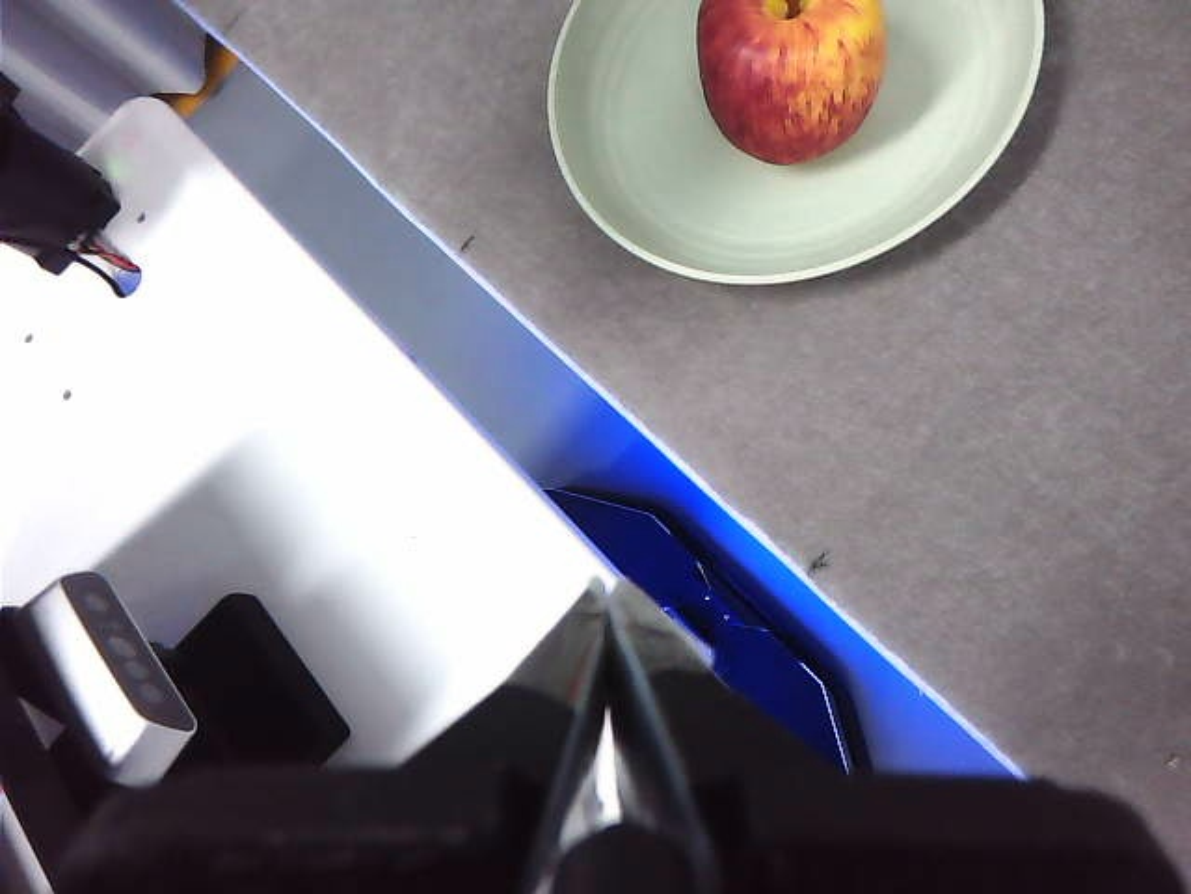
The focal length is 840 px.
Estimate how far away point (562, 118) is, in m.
0.377
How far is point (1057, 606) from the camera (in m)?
0.292
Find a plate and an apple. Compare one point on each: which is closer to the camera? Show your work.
Plate: pixel (709, 213), depth ≈ 36.4 cm
Apple: pixel (791, 69), depth ≈ 29.4 cm
Comparison: 29.4 < 36.4
Closer to the camera: apple
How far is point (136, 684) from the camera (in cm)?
25.6
